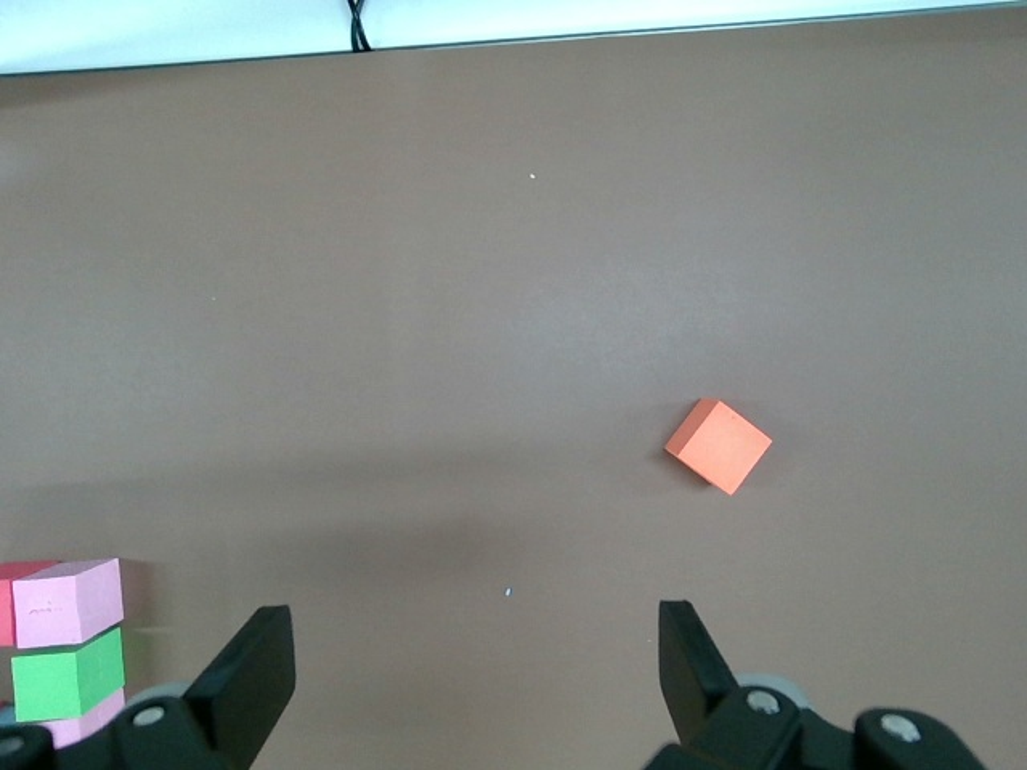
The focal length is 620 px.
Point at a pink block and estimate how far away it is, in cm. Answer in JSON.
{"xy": [66, 602], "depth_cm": 56.0}
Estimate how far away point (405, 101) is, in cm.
60.6
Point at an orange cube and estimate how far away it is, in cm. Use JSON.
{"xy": [714, 441], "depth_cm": 54.4}
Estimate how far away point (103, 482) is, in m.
0.620
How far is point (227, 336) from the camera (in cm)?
61.4
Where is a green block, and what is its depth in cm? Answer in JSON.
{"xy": [58, 680], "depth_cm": 55.4}
